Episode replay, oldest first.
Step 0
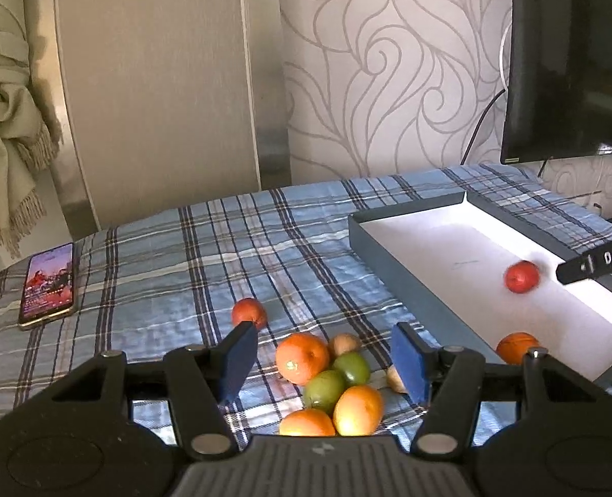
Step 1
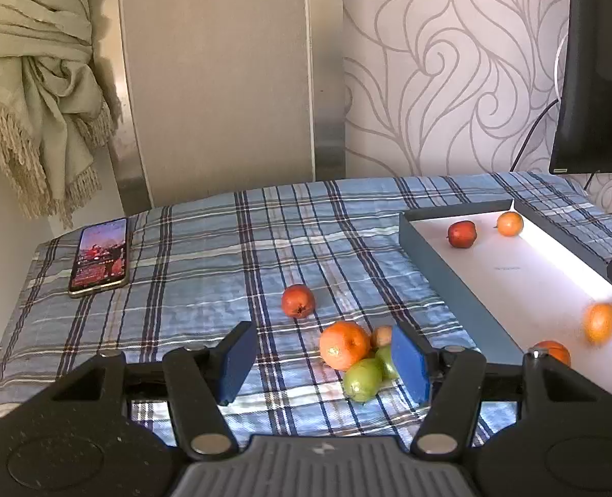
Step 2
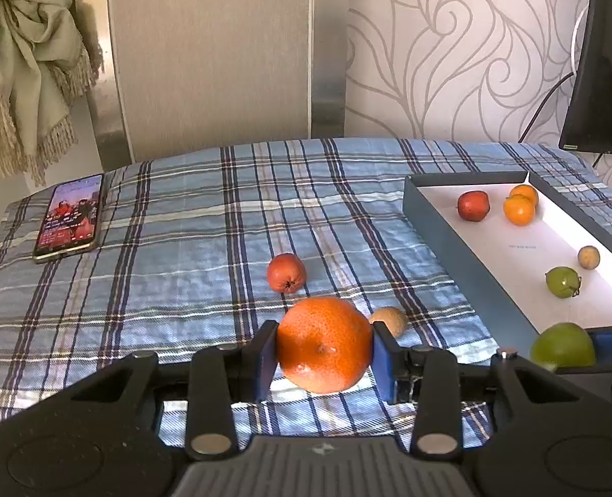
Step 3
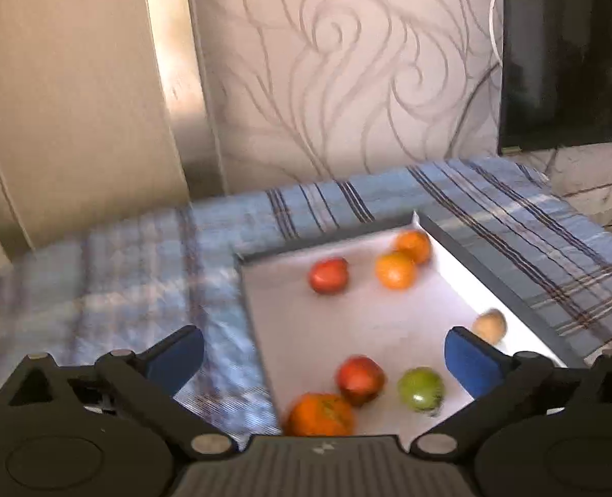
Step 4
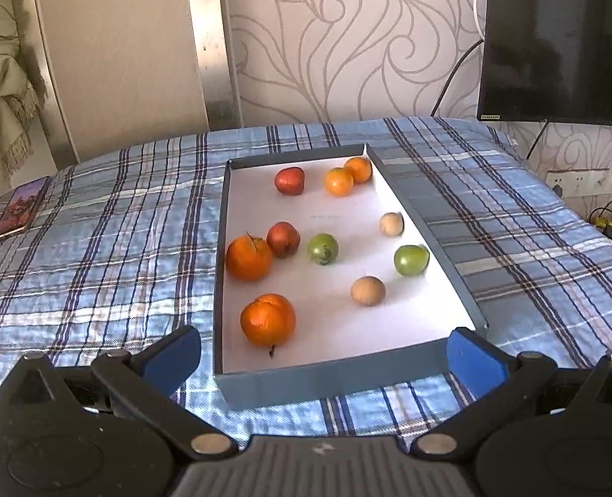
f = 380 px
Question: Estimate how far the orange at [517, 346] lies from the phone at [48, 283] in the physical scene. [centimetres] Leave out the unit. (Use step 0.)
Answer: 49.1

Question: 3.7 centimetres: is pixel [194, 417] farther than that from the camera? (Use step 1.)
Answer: Yes.

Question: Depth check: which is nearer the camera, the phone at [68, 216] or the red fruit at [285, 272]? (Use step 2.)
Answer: red fruit

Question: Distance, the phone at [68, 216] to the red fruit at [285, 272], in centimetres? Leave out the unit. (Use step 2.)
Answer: 27.9

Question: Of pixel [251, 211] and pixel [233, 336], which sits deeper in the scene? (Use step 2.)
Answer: pixel [251, 211]

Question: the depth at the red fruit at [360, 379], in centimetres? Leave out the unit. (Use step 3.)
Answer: 21.4

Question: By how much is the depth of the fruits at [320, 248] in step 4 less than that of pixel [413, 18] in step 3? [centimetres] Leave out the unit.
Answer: 18.0

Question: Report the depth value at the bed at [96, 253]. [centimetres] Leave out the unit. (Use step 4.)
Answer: 39.1

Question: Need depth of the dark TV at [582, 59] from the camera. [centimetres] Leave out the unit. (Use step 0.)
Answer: 63.8

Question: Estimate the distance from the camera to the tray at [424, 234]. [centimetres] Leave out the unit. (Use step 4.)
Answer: 31.6

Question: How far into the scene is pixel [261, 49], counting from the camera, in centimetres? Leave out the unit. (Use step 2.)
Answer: 49.0

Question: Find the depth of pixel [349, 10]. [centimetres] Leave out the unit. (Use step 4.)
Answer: 58.6

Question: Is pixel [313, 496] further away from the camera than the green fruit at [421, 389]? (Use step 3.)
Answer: No.

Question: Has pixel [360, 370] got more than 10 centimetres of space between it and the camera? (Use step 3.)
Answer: Yes.

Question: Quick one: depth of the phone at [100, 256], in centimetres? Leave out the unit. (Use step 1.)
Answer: 44.1

